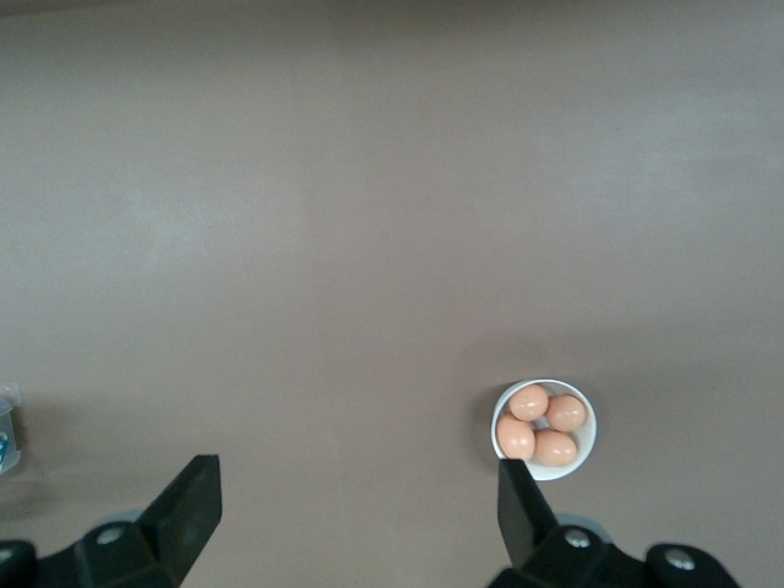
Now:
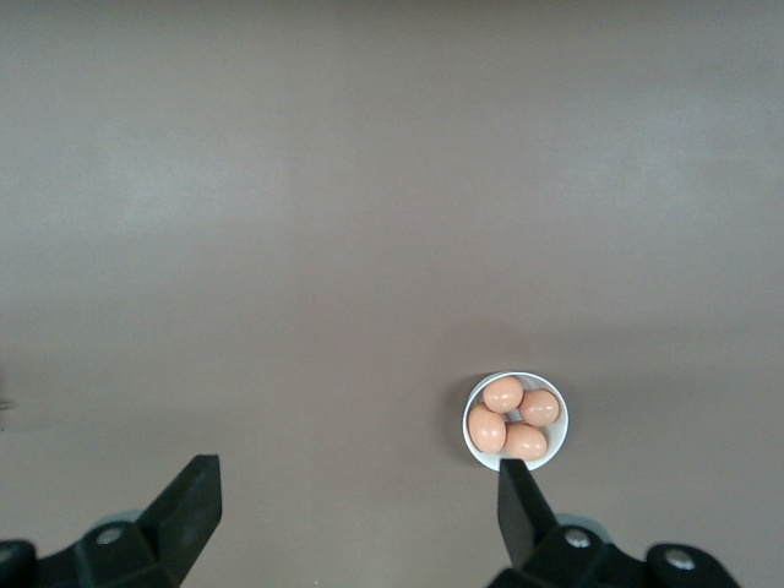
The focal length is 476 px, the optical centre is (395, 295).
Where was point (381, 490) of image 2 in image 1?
[416, 507]
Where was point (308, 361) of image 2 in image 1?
[334, 385]
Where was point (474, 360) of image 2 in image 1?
[497, 371]
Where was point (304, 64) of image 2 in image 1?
[311, 99]
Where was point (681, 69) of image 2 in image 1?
[674, 74]
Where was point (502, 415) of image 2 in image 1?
[530, 423]
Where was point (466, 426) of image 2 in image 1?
[495, 437]
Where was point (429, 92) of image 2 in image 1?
[433, 116]
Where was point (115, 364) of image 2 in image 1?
[148, 401]
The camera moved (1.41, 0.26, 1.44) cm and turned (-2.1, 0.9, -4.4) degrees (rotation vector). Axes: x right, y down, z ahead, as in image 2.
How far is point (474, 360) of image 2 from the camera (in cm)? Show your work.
Match in image 1: (497, 371)
Lens distortion: small
Without the rotation = (497, 371) rotated by (2.1, -0.9, 4.4) degrees = (483, 360)
Parallax in x = 483 - 474 = 9 px, too small to triangulate
Depth by eye ≈ 56.5 cm
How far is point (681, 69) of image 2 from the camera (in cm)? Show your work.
Match in image 1: (674, 74)
Lens distortion: small
Without the rotation = (674, 74) rotated by (2.1, -0.9, 4.4) degrees = (686, 77)
Parallax in y = 77 - 69 = 8 px, too small to triangulate
Depth by eye ≈ 52.8 cm
